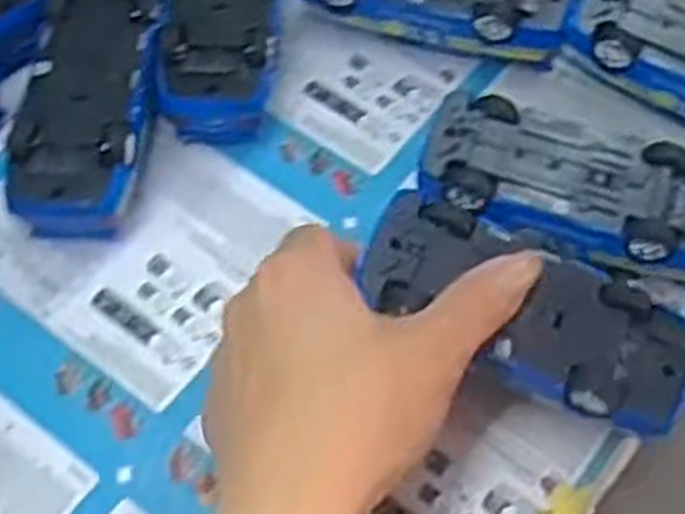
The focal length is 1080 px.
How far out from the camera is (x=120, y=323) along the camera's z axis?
1.481 feet

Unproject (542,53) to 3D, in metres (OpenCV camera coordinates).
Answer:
(0.093, -0.095, 0.497)

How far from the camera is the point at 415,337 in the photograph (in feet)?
1.163

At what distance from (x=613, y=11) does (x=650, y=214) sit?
10.4 centimetres

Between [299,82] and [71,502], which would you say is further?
[299,82]

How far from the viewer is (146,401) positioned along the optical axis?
0.433 metres

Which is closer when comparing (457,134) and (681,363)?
(681,363)

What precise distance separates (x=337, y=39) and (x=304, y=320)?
0.217m

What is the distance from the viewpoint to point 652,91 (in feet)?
1.559

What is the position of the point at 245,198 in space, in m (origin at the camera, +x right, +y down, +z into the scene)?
(-0.043, -0.026, 0.481)

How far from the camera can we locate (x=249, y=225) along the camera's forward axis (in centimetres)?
47.3

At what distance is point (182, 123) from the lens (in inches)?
19.27

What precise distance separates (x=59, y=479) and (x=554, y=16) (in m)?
0.288

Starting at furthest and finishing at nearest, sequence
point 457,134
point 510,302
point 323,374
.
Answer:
1. point 457,134
2. point 510,302
3. point 323,374

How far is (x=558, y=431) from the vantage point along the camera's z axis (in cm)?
42.1

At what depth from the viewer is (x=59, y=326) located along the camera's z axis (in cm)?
45.1

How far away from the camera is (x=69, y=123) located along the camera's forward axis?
1.495 feet

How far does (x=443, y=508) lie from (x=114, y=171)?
186 millimetres

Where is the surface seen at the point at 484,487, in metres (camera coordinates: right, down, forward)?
(0.054, 0.087, 0.411)

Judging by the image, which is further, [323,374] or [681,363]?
[681,363]

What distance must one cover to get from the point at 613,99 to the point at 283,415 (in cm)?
25.6

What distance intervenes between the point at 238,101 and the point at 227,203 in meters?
0.045

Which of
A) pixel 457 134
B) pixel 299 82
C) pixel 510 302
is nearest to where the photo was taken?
pixel 510 302
